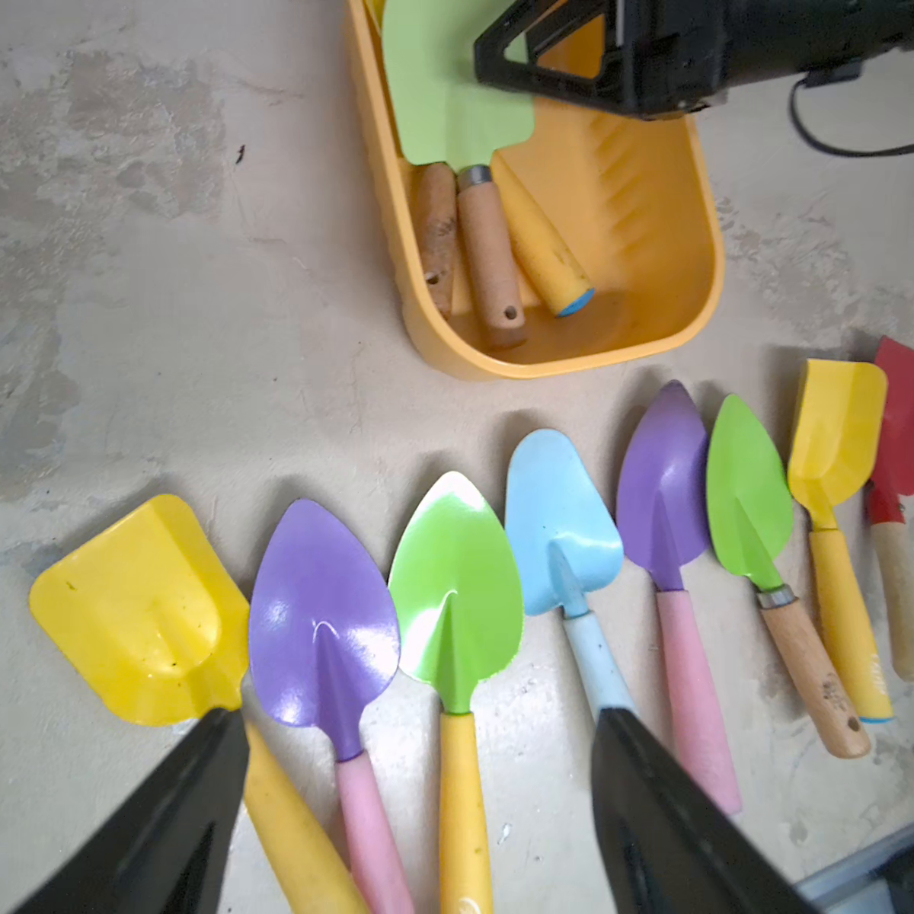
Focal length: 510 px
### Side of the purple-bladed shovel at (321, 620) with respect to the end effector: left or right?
Left.

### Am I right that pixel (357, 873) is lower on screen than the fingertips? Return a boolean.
True.

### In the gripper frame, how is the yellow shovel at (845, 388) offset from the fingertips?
Right by 10.5 in / down by 1.1 in / forward by 9.4 in.

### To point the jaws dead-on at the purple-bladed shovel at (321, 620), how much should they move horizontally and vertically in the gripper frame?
Left by 1.9 in / down by 3.6 in.

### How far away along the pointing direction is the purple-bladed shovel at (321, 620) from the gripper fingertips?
4.6 in.

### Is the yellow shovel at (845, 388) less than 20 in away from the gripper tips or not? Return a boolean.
True

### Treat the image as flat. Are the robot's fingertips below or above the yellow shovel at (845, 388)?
Below.

